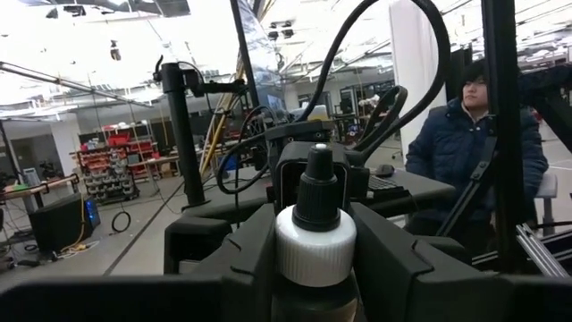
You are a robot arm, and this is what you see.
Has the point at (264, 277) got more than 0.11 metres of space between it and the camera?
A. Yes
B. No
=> B. No
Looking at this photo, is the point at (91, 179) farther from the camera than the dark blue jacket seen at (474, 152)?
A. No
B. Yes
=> B. Yes
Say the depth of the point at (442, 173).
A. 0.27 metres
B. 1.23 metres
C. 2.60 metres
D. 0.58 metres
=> B. 1.23 metres
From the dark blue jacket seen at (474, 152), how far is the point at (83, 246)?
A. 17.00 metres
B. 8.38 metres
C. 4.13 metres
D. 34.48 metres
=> C. 4.13 metres
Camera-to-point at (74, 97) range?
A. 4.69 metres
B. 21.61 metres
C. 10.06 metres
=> A. 4.69 metres
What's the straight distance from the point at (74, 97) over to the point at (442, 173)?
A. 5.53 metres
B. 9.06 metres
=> A. 5.53 metres
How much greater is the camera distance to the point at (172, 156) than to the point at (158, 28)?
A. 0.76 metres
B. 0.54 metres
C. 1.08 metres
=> C. 1.08 metres
